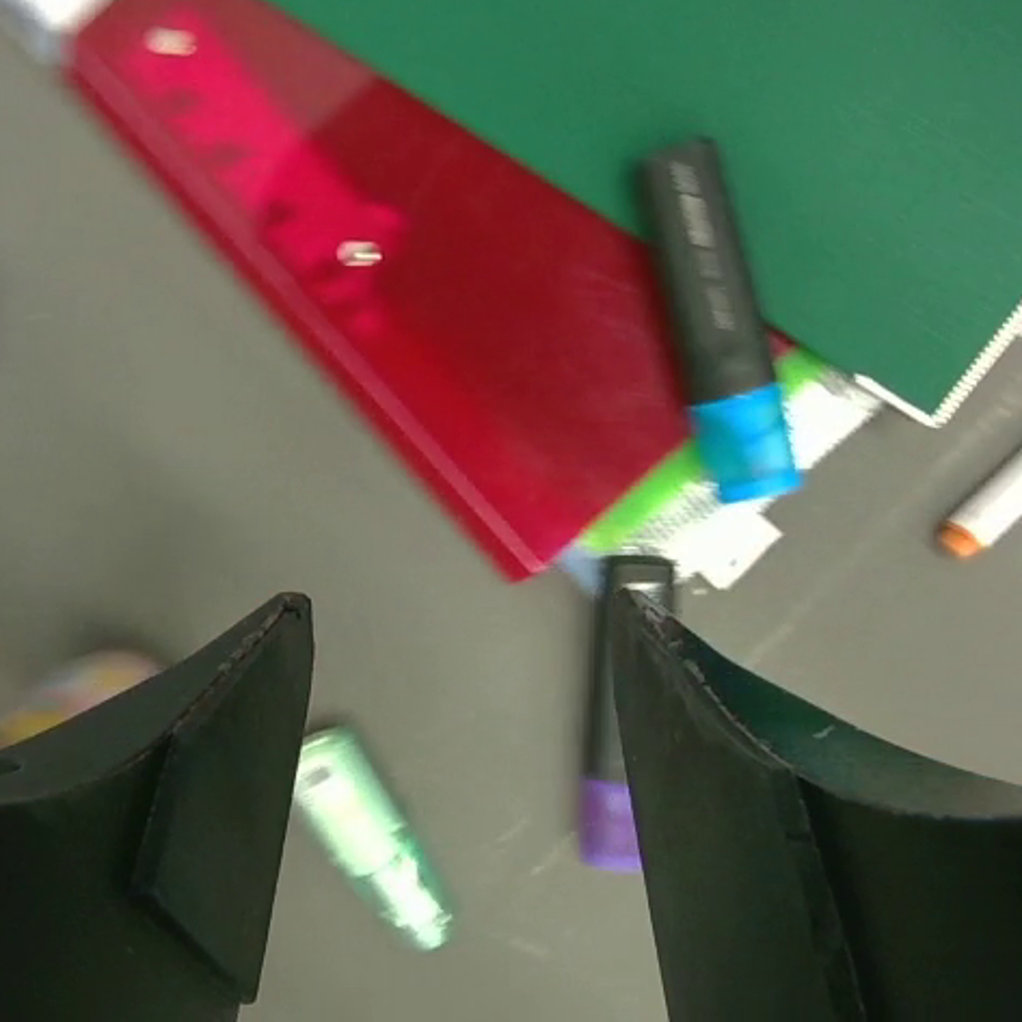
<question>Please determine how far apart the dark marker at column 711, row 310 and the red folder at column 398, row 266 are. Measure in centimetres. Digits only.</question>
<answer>9.4</answer>
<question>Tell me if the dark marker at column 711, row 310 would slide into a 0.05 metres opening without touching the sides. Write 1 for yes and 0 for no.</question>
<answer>1</answer>
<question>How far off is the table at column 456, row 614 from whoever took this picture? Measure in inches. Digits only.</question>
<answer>11.2</answer>
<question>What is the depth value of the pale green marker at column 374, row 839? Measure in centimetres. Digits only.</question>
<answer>28.1</answer>
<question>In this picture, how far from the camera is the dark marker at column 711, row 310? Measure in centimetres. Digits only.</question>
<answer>24.0</answer>
